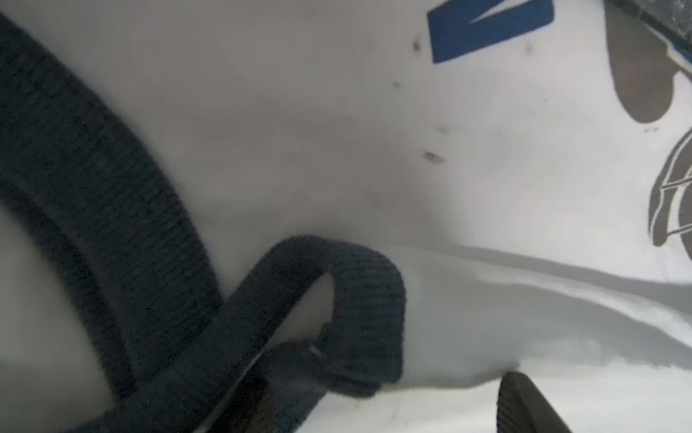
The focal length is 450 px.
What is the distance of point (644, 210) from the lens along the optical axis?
13.2 cm

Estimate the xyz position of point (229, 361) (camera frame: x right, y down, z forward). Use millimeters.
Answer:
(-25, 29, 103)

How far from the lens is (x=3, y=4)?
8.4 centimetres

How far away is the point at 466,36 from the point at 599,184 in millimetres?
59

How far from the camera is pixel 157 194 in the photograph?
0.10 metres

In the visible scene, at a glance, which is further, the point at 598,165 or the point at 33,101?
the point at 598,165

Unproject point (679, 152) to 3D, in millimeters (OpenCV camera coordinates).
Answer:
(106, -19, 131)

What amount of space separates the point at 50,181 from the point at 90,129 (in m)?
0.01

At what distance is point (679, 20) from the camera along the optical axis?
0.11 m

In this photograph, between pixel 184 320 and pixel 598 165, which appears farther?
pixel 598 165

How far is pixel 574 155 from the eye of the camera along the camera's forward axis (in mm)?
122

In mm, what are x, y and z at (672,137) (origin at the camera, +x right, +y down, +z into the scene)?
(102, -23, 129)

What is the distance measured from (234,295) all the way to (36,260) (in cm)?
3.9

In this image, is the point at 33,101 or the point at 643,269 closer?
the point at 33,101

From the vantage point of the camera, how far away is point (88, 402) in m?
0.10

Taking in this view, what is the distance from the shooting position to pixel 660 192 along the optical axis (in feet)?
0.43

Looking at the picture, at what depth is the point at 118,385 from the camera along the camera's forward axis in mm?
105

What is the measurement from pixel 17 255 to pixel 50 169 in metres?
0.02

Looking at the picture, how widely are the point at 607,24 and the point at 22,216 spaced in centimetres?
14.5

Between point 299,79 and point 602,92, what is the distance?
0.09 meters

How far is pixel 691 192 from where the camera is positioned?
0.14m
